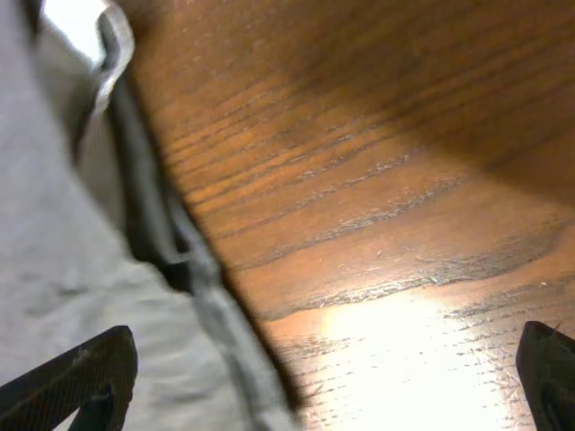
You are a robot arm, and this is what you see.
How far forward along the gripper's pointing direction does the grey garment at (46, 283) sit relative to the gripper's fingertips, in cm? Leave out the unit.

10.8

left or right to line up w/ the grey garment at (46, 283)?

left

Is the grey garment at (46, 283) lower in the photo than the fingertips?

no

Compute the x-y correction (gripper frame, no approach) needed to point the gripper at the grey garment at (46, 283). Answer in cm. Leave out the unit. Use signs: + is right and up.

(-15.6, -5.4)

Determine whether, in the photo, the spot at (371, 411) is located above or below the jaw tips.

below

